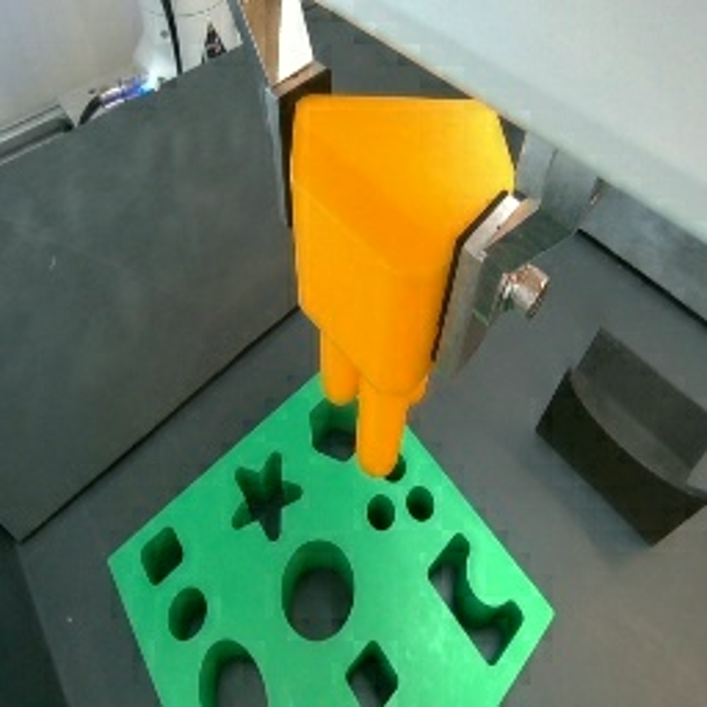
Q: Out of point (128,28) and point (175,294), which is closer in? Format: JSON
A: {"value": "point (175,294)"}
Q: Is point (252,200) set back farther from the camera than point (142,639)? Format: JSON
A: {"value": true}
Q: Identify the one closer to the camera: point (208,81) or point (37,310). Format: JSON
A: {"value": "point (37,310)"}
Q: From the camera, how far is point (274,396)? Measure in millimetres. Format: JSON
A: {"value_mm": 439}
